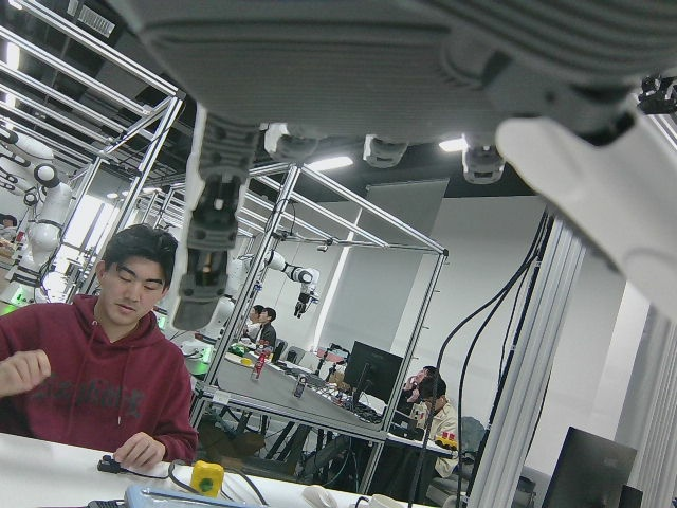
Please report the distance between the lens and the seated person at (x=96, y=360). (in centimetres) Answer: 129.0
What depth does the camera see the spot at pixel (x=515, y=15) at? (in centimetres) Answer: 6.8
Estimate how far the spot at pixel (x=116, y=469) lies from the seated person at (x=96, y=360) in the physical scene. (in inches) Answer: 14.7
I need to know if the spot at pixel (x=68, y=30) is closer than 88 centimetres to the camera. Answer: No.
